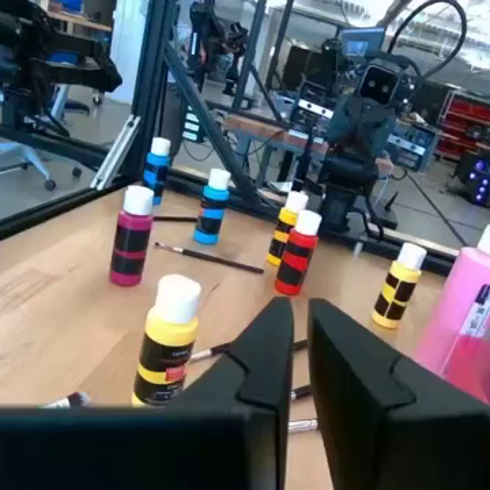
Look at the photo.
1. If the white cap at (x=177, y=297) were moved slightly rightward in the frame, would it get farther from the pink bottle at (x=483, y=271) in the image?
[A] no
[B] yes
A
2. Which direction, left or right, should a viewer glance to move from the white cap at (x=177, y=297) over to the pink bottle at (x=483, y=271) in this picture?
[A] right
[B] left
A
